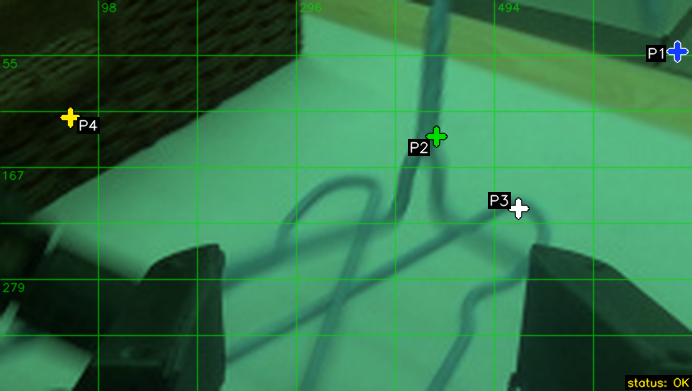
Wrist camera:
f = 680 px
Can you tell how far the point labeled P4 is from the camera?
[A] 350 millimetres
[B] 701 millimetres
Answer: A
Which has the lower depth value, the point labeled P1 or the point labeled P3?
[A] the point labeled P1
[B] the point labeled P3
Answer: B
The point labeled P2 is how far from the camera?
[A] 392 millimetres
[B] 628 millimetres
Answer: A
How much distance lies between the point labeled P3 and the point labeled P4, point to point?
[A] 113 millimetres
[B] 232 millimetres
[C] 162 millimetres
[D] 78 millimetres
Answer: B
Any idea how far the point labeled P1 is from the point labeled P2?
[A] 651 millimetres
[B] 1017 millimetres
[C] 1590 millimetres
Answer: C
